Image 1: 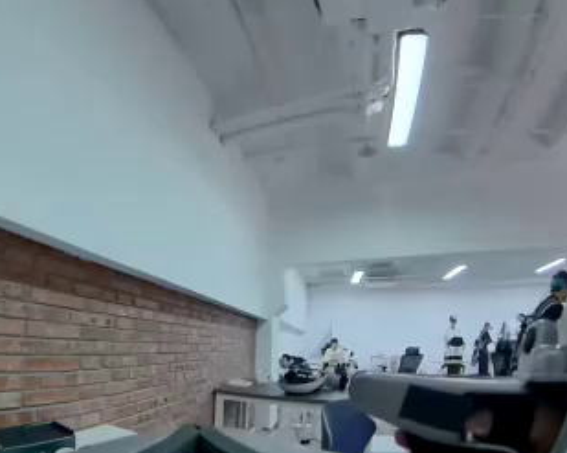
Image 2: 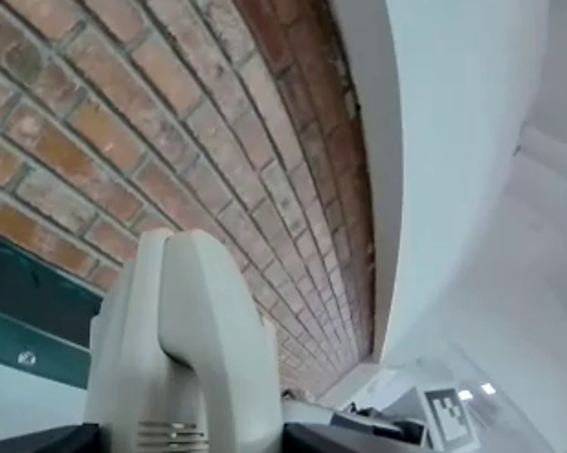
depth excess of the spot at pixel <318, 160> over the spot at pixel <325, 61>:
0.12 m
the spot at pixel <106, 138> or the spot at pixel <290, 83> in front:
The spot at pixel <106, 138>
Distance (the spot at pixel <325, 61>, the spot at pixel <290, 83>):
0.10 m
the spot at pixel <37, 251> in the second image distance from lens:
0.31 m
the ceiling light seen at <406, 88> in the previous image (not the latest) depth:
2.23 m
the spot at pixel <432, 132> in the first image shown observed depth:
3.32 m
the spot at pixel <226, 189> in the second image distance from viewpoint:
0.52 m
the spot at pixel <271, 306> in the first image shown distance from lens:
3.44 m
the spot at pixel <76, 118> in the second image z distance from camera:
0.29 m
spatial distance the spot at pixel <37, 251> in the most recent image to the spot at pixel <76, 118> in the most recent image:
0.21 m
